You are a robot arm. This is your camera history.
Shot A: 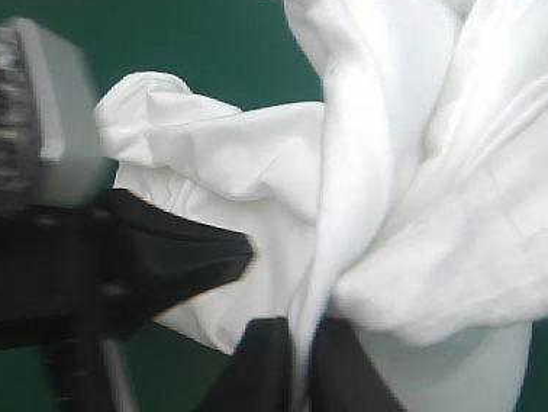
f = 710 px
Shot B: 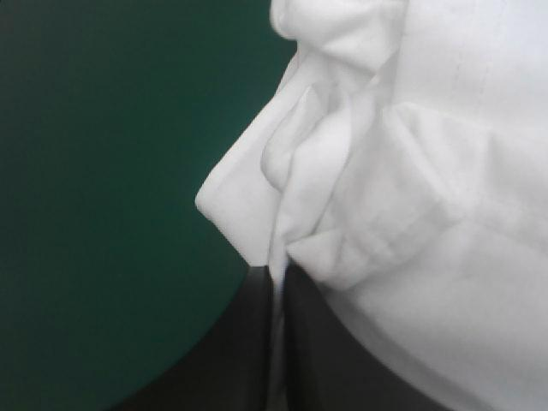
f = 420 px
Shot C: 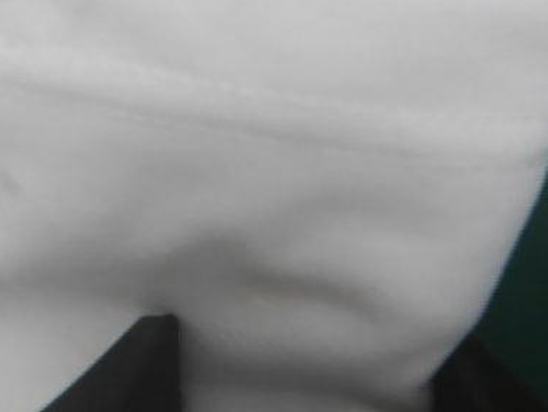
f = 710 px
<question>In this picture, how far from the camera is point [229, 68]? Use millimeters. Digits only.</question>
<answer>119</answer>
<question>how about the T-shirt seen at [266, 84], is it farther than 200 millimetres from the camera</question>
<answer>no</answer>
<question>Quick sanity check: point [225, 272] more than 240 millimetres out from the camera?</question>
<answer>no</answer>
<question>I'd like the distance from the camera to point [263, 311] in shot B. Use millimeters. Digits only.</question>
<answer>95</answer>
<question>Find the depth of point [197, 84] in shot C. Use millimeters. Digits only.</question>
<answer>121</answer>
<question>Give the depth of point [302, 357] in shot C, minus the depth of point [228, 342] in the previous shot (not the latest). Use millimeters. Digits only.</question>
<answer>47</answer>
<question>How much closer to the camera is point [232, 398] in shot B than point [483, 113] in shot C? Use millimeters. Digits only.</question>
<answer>46</answer>
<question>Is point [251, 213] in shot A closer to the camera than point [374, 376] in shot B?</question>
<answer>no</answer>
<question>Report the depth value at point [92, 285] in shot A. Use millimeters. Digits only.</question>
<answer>254</answer>
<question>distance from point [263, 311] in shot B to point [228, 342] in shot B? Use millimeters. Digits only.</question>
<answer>17</answer>
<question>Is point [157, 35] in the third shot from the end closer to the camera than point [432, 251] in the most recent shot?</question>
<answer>no</answer>
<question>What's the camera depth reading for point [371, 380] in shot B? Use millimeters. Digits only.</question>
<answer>68</answer>
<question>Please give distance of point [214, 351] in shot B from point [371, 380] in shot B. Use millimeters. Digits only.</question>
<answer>28</answer>
